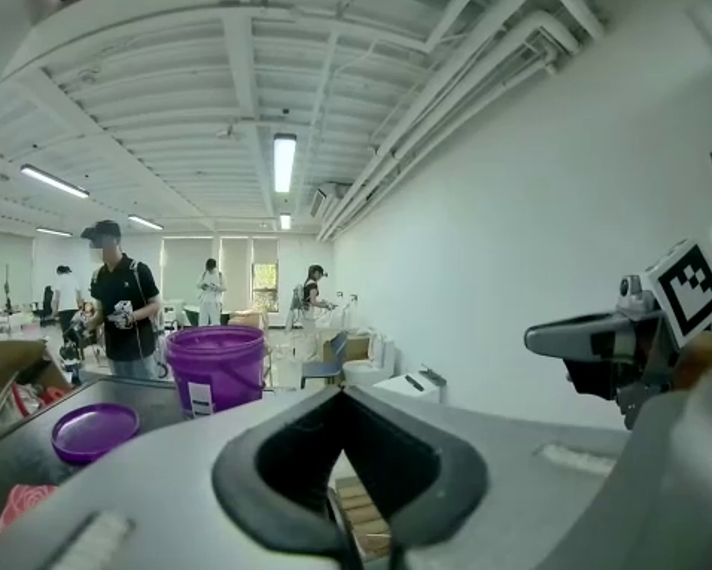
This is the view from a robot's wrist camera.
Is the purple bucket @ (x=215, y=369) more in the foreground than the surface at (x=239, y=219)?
Yes.
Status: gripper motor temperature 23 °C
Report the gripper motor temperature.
23 °C
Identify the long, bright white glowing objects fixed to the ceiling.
ceiling lights
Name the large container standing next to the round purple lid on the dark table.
a purple bucket
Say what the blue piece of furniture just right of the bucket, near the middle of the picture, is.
a chair
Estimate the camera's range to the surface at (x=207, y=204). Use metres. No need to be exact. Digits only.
3.6
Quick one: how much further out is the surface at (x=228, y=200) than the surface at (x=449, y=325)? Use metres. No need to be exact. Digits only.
1.7
